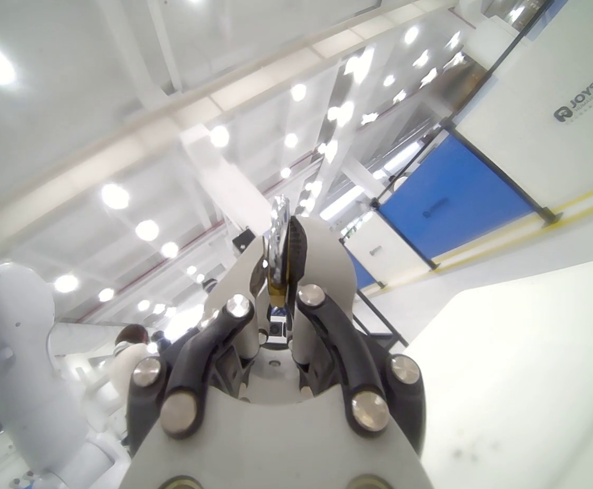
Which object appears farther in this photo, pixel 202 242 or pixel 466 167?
pixel 202 242

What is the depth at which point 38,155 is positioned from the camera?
6.229 ft

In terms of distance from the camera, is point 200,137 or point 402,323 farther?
point 402,323

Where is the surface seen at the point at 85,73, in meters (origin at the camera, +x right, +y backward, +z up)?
(-1.613, -1.720, 1.313)

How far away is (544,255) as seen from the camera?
1.697 m

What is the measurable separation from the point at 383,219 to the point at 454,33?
118.89 inches

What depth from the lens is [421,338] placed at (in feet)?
2.027

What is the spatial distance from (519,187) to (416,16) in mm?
2418

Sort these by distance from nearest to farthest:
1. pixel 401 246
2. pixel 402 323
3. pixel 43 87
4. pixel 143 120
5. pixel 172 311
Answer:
pixel 43 87
pixel 143 120
pixel 402 323
pixel 401 246
pixel 172 311

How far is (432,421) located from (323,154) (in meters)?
4.824

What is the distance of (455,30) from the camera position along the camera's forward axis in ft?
11.583

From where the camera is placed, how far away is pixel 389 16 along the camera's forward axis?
2825 mm

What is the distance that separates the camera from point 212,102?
224.4cm

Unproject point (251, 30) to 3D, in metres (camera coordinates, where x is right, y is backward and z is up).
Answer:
(-0.437, -2.316, 2.064)

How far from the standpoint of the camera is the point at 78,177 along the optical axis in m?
1.881

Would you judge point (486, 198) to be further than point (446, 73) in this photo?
No

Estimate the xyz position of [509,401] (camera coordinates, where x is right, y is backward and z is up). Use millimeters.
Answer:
(264, -308, -195)

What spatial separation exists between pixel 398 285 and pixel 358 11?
3.708 metres

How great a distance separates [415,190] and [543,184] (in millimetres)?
1128

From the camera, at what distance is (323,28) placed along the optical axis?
9.226ft

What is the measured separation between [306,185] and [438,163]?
3.114m

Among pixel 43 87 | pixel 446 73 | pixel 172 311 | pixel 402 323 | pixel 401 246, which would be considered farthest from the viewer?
pixel 172 311

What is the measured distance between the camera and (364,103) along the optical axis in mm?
3780
